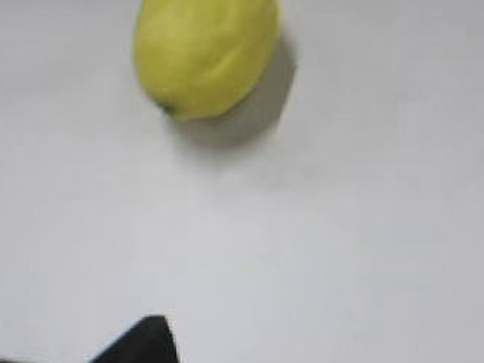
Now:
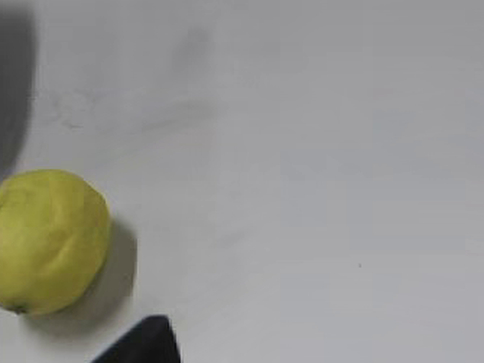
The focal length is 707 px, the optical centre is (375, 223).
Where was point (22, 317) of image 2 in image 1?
[167, 117]
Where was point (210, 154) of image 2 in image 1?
out of view
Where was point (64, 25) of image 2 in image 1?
out of view
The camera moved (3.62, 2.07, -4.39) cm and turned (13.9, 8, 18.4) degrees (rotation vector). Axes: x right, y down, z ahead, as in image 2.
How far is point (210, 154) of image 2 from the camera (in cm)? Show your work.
Same point in image 1: out of view, so can't triangulate
Depth by eye: about 44.0 cm
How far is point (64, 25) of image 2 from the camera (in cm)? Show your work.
Same point in image 1: out of view, so can't triangulate
Depth by eye: about 51.3 cm
